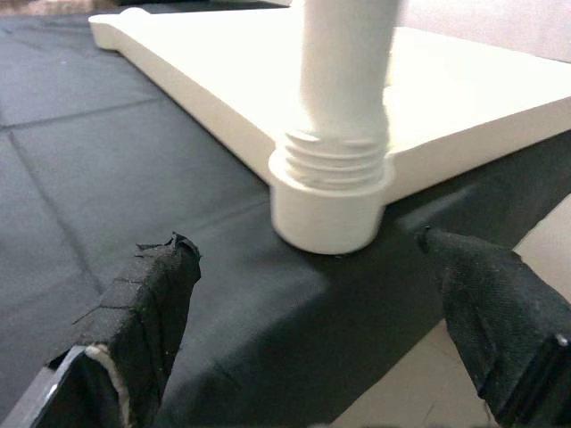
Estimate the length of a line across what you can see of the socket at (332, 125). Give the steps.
Real size ≈ 4.2 cm
Edges: (284, 123), (388, 128)
Size in pixels = √((388 − 284)² + (128 − 123)²) = 104 px
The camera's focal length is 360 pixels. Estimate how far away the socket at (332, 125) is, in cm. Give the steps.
Depth = focal length × real size / size in pixels = 360 × 4.2 / 104 = 14.5 cm
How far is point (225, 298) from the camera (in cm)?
15.3
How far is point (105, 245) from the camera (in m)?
0.179
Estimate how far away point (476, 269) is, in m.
0.079
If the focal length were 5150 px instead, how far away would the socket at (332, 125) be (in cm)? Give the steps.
Depth = focal length × real size / size in pixels = 5150 × 4.2 / 104 = 208.0 cm
